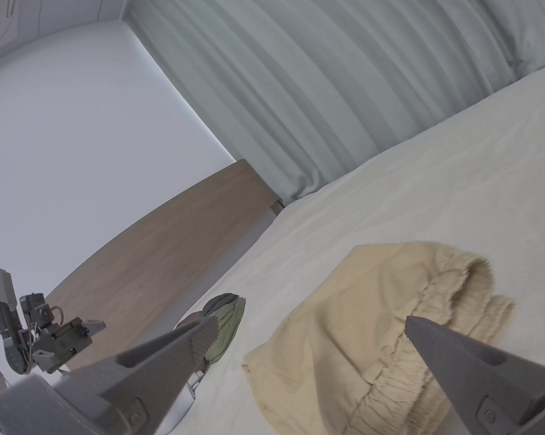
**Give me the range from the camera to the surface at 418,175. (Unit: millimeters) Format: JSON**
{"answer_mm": 398}

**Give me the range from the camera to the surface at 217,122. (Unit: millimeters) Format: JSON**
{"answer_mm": 1317}

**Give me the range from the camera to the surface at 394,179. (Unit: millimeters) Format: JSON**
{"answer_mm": 487}

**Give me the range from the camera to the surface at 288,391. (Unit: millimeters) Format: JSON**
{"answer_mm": 142}

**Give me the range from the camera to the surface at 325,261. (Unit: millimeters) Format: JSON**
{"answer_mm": 401}

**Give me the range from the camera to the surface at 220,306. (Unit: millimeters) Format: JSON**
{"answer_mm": 501}

